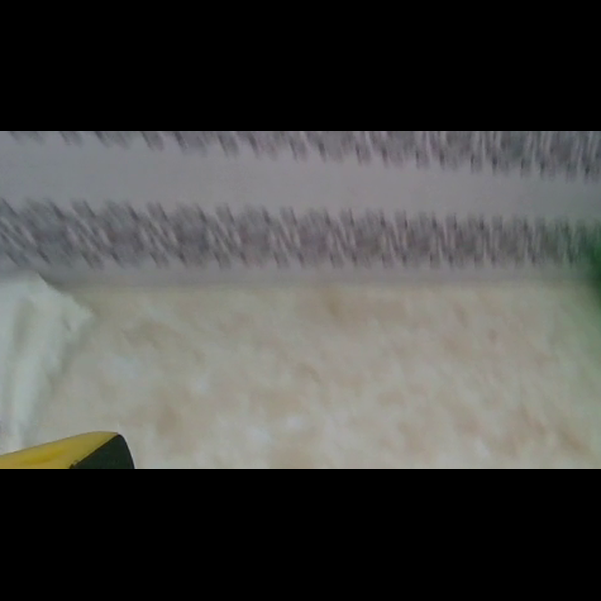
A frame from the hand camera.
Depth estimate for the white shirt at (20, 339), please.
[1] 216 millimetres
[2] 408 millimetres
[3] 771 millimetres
[2] 408 millimetres
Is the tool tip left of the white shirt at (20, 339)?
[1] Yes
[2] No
[2] No
